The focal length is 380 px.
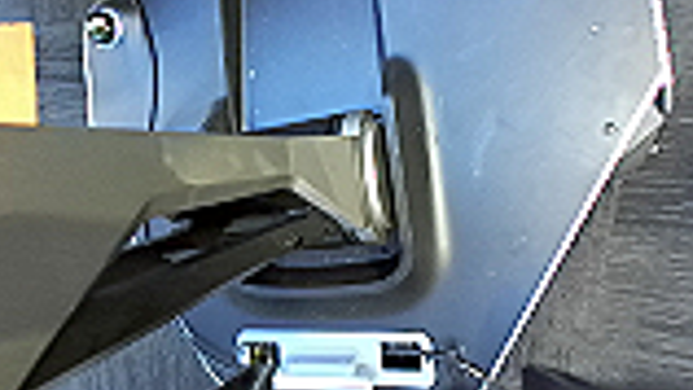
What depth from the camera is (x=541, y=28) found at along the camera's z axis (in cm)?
35.4

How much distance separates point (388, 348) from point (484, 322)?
0.101 meters

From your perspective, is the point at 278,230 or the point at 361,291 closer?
the point at 278,230

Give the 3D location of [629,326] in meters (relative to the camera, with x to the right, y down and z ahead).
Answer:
(0.448, 0.209, 0.611)

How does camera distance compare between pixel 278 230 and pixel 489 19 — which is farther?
pixel 489 19

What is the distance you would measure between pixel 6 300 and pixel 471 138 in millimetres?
358

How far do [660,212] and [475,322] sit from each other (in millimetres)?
405

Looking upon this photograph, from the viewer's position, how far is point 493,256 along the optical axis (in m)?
0.369

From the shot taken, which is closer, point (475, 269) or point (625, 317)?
point (475, 269)

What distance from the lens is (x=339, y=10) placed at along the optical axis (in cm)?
44.7

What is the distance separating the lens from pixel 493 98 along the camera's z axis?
367 millimetres

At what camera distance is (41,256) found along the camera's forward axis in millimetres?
98

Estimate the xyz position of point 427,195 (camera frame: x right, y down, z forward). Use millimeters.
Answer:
(81, 0, 386)

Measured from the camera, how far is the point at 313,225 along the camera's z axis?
0.270 metres

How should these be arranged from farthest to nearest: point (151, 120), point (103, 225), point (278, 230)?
point (151, 120) > point (278, 230) > point (103, 225)

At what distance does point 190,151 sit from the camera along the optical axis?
154mm

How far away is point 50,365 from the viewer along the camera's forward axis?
10.3 cm

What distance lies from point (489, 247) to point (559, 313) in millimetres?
375

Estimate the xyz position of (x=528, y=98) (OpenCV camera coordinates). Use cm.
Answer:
(16.8, -8.9, 35.8)

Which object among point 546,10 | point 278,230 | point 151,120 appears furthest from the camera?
point 151,120

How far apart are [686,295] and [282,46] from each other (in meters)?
0.685

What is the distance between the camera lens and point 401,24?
38.9 centimetres

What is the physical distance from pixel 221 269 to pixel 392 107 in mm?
251
